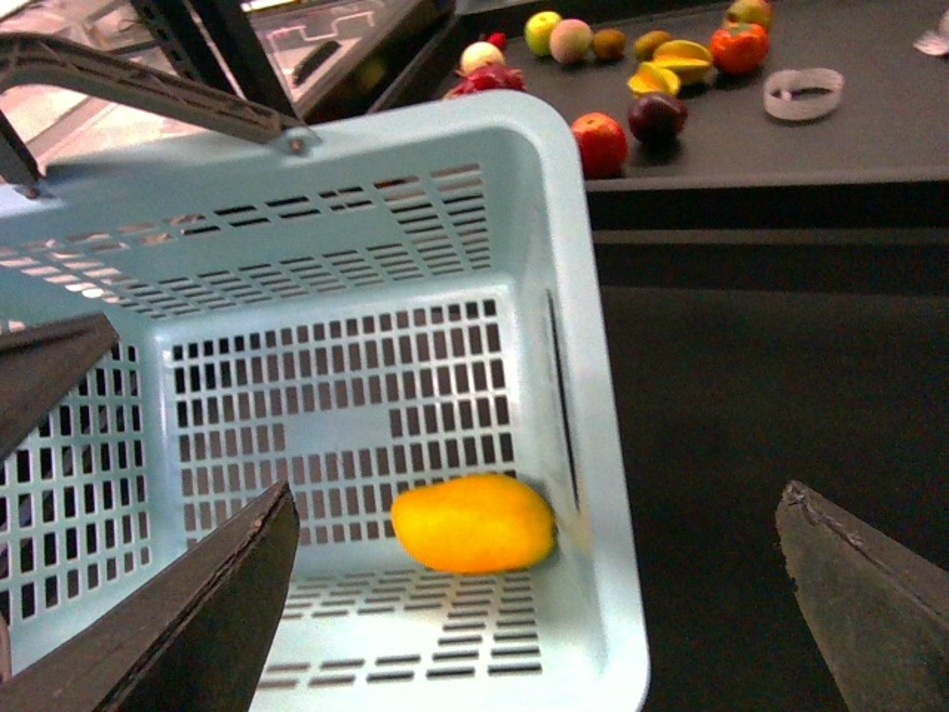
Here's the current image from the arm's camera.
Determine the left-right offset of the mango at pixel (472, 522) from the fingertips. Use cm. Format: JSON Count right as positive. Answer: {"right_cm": -1.1}
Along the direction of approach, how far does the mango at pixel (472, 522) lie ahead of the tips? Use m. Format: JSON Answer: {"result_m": 0.198}
